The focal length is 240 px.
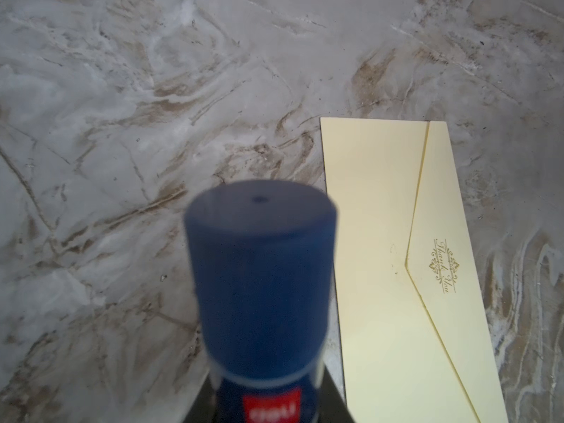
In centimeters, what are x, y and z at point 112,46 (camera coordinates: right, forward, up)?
(-12.5, 17.5, 11.3)

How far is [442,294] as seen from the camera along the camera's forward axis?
0.560ft

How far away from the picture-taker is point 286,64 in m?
0.20

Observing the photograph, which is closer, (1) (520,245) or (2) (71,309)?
(2) (71,309)

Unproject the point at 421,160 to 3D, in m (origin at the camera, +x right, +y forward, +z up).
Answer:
(0.111, 0.196, 0.038)

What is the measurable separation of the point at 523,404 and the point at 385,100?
0.749 feet

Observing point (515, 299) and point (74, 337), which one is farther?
point (515, 299)

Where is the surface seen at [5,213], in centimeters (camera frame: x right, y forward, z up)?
(-16.8, 13.6, -0.1)

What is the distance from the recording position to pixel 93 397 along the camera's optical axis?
4.81 inches

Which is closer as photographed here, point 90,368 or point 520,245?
point 90,368

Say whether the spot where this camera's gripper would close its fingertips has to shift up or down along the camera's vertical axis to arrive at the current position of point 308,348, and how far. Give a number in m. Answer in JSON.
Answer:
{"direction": "up", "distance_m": 0.021}

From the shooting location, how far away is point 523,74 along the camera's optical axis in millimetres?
240

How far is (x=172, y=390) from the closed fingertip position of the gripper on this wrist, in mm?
81

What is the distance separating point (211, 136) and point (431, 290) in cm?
18.7

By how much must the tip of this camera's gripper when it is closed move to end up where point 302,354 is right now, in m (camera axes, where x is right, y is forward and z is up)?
(0.010, -0.032, 0.021)

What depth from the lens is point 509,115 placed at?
0.23 m

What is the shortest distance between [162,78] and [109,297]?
14.5cm

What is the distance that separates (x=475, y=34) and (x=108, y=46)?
322mm

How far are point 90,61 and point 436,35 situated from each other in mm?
292

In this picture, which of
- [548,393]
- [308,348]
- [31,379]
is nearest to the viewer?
[308,348]

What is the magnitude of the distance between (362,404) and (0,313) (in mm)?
218

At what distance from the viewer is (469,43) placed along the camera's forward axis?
0.24 m

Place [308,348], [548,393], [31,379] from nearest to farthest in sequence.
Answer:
[308,348], [31,379], [548,393]

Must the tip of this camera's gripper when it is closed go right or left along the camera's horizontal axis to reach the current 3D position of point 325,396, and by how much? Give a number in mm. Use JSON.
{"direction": "right", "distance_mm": 17}

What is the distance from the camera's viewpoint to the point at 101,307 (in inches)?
5.25

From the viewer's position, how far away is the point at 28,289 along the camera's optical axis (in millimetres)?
129

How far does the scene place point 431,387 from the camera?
0.15 meters
